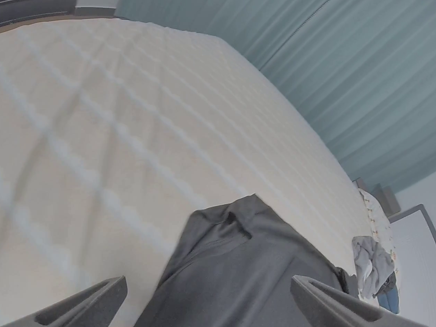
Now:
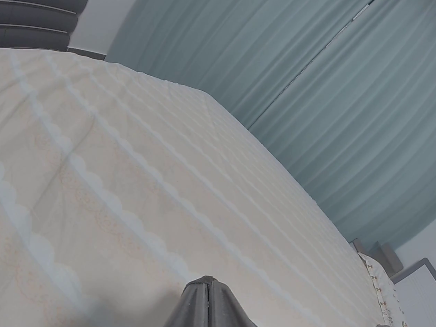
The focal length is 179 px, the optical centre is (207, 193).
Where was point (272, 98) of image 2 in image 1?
[282, 41]
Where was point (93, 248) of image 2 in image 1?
[187, 123]
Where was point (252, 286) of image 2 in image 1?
[259, 157]
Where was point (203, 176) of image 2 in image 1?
[228, 101]
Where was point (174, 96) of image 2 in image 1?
[198, 45]
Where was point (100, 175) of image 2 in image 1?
[179, 96]
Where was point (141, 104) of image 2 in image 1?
[180, 55]
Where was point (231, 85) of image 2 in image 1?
[242, 28]
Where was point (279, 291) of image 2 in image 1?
[276, 167]
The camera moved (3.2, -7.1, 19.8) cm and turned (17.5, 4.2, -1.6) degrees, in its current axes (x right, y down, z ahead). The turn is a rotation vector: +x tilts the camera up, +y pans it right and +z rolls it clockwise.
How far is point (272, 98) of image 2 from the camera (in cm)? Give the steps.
Match in image 1: (282, 41)
Lens distortion: too large to triangulate
Depth ≈ 118.6 cm
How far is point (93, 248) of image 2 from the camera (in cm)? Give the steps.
Match in image 1: (187, 123)
Lens distortion: too large to triangulate
Depth ≈ 12.1 cm
